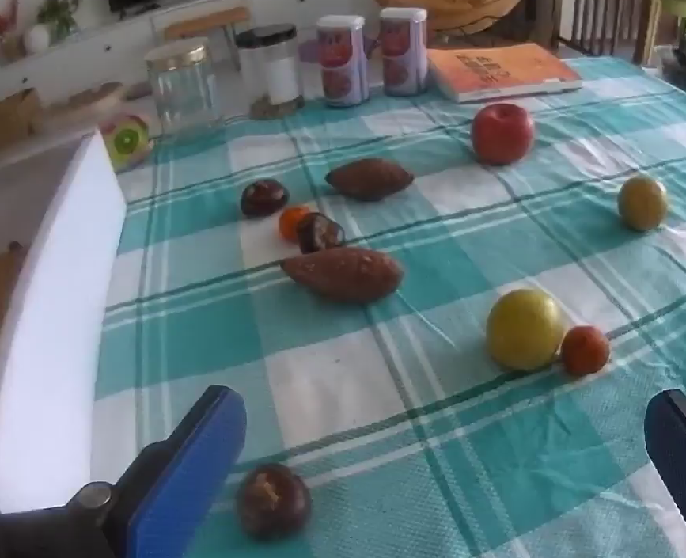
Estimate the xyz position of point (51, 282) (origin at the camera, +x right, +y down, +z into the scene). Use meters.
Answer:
(-0.207, 0.005, 0.299)

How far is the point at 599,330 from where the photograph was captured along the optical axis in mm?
280

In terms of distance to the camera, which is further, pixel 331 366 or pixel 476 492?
pixel 331 366

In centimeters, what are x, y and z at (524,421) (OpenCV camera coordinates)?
(10.5, 8.7, 26.8)

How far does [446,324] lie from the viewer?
1.106ft

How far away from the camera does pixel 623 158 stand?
18.49 inches

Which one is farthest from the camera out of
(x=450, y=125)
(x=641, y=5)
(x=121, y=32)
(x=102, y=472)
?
(x=121, y=32)

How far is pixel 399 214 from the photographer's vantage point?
1.440 ft

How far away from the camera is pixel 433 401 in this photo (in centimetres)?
29.2

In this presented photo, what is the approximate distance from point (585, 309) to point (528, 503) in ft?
0.524

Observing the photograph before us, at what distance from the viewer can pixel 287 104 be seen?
0.635 metres

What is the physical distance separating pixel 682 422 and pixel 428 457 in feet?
0.645

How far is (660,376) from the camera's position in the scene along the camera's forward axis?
26.9cm

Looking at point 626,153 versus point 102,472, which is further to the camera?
point 626,153

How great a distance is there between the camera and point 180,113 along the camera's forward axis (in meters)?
0.603

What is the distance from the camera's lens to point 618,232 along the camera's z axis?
1.257 feet

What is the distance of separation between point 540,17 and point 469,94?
2154 mm

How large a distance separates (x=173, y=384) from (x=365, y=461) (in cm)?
15.0

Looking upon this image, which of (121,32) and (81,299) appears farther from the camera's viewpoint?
(121,32)

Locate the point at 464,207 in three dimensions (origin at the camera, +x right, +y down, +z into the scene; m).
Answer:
(0.110, -0.065, 0.434)

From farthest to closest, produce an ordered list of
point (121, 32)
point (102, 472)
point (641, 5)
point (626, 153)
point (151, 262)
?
point (121, 32), point (641, 5), point (626, 153), point (151, 262), point (102, 472)

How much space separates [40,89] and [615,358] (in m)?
3.170

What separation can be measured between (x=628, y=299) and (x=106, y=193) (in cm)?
48.8
